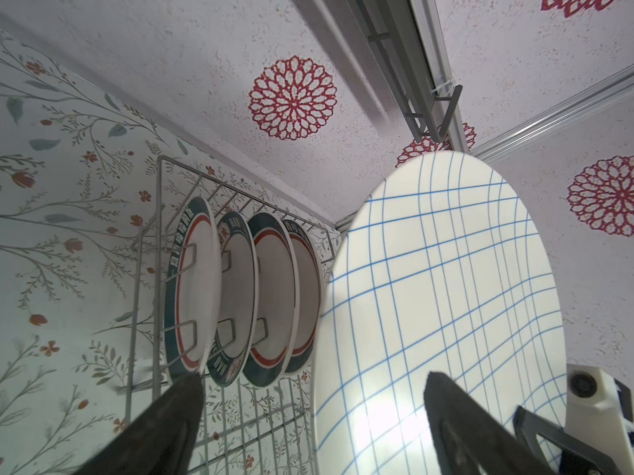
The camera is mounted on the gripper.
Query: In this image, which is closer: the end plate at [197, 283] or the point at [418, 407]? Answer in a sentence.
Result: Of the end plate at [197, 283] and the point at [418, 407], the lower depth value goes to the point at [418, 407].
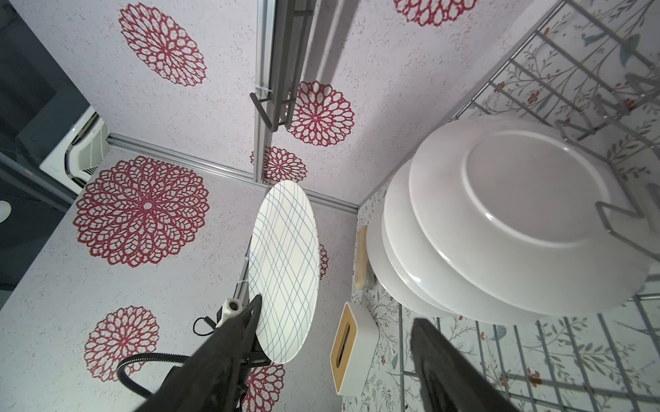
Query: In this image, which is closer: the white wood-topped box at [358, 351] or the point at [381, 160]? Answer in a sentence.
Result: Of the white wood-topped box at [358, 351] and the point at [381, 160], the lower depth value goes to the white wood-topped box at [358, 351].
